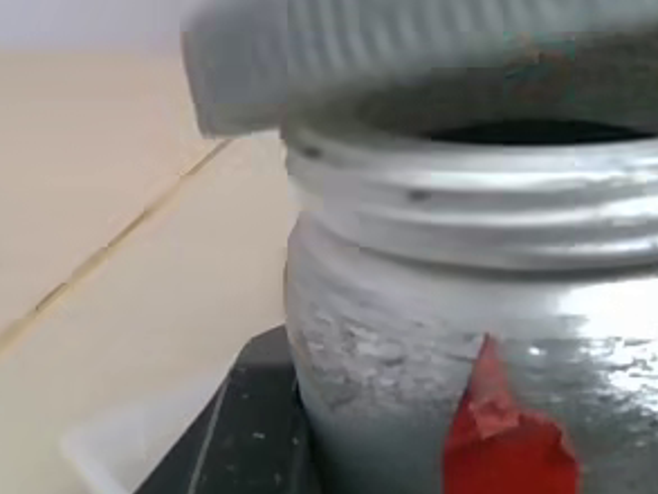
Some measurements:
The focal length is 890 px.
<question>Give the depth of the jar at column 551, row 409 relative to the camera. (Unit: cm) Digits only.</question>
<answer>5.8</answer>
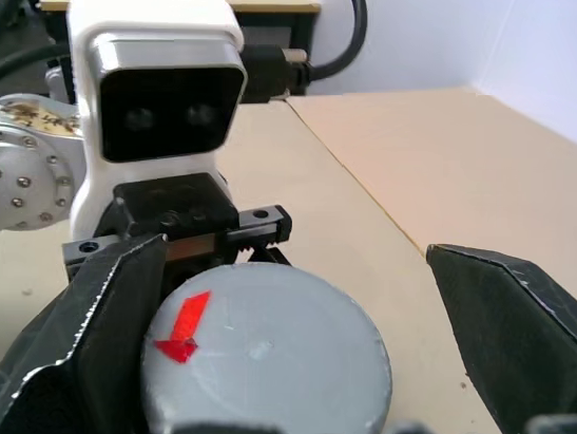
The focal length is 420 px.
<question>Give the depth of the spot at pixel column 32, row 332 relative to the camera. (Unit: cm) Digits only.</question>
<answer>5.9</answer>
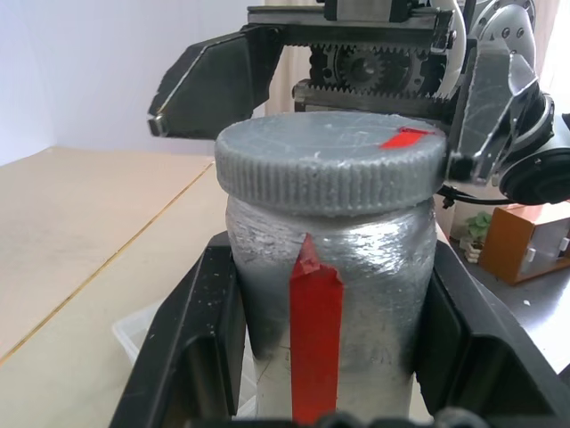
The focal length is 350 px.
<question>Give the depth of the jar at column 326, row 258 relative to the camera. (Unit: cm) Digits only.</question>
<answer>5.9</answer>
